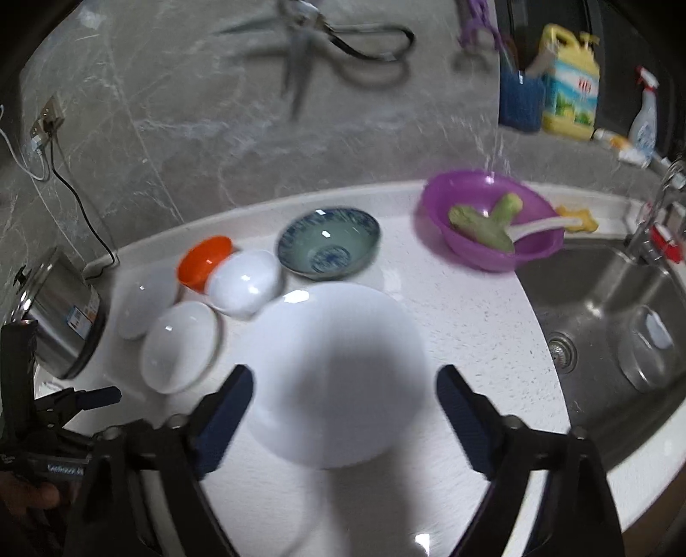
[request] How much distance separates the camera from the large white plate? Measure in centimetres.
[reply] Its depth is about 26.5 centimeters.
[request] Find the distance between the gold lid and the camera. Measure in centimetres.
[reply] I don't see the gold lid anywhere in the frame.
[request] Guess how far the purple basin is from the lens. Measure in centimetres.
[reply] About 35.8 centimeters.
